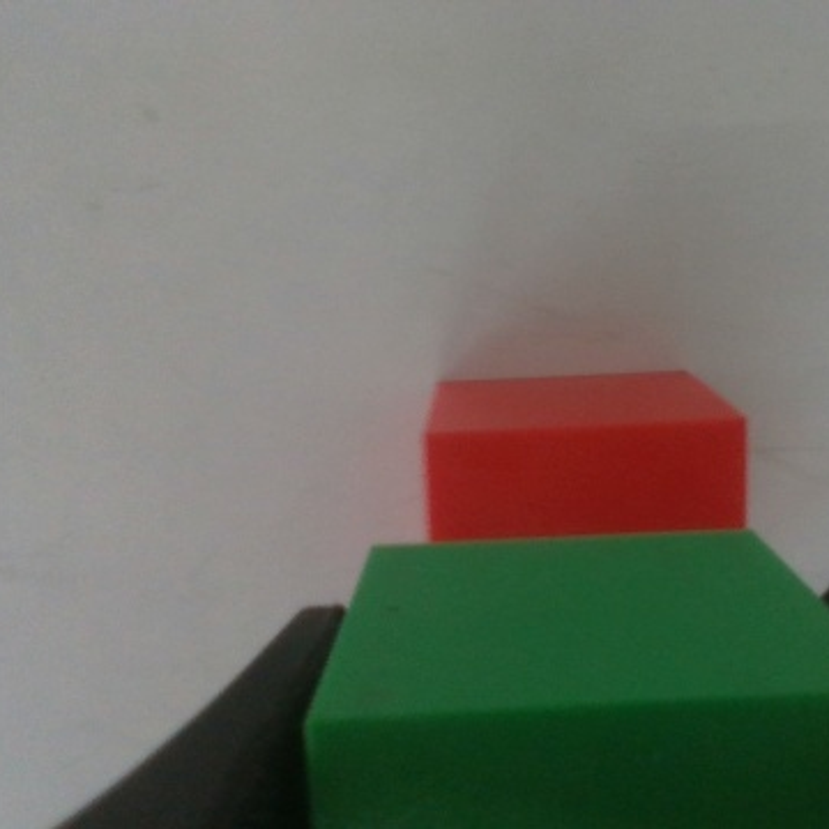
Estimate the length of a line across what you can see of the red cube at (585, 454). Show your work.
Actual size ≈ 5.5 cm
Edge pixels: (426, 461), (744, 448)
Size in the image = √((744 - 426)² + (461 - 448)²) = 318 px
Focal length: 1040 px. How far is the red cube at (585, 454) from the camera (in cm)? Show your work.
Depth = focal length × actual size / size in the image = 1040 × 5.5 / 318 = 18.0 cm
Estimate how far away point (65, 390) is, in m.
0.195
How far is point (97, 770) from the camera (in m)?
0.208
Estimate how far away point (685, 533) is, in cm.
14.5
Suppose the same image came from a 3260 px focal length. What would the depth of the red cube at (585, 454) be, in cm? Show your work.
Depth = focal length × actual size / size in the image = 3260 × 5.5 / 318 = 56.4 cm
